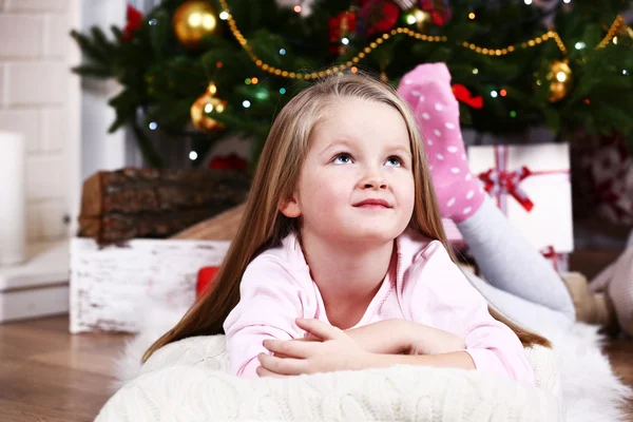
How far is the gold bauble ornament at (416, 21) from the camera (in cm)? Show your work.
Endpoints: (405, 15), (428, 27)
Real size ≈ 3.7 cm
Apparent size = sqrt((428 - 405)^2 + (27 - 15)^2) = 26 px
Focal length ≈ 1400 px
Distance = focal length * real size / apparent size = 1400 * 3.7 / 26 = 199.2 cm
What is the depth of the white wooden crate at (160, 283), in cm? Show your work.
Endpoints: (69, 249), (227, 249)
Real size ≈ 22.5 cm
Apparent size = 227 - 69 = 158 px
Distance = focal length * real size / apparent size = 1400 * 22.5 / 158 = 199.4 cm
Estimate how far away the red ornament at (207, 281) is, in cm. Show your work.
Endpoints: (215, 265), (196, 298)
Real size ≈ 5.0 cm
Apparent size = sqrt((215 - 196)^2 + (298 - 265)^2) = 38 px
Distance = focal length * real size / apparent size = 1400 * 5.0 / 38 = 184.2 cm
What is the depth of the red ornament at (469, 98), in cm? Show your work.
Endpoints: (451, 87), (483, 106)
Real size ≈ 5.0 cm
Apparent size = sqrt((483 - 451)^2 + (106 - 87)^2) = 37 px
Distance = focal length * real size / apparent size = 1400 * 5.0 / 37 = 189.2 cm
